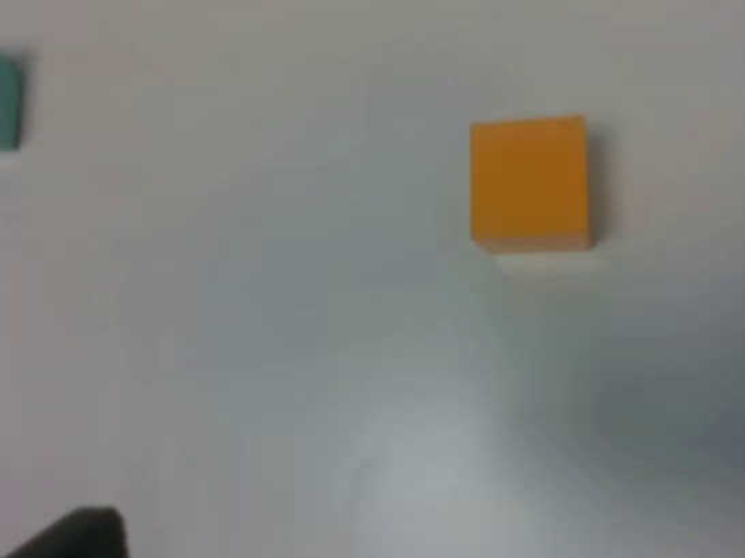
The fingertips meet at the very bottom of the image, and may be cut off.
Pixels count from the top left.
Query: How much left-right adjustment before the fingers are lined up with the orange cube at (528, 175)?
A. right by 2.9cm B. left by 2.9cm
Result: A.
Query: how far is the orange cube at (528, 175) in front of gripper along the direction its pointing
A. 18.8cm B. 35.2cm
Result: A.
